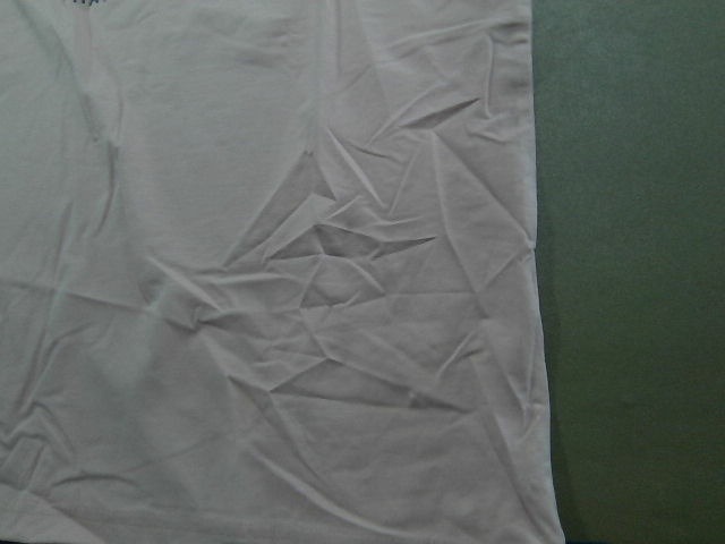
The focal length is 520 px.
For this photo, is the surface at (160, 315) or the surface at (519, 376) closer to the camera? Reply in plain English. Looks like the surface at (519, 376).
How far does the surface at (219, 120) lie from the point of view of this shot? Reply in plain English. The surface at (219, 120) sits about 29.3 centimetres away.
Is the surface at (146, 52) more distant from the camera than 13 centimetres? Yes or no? yes
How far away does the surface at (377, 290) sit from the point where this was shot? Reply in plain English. Approximately 24.8 centimetres.
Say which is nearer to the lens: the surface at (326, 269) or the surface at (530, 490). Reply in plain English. The surface at (530, 490) is nearer.
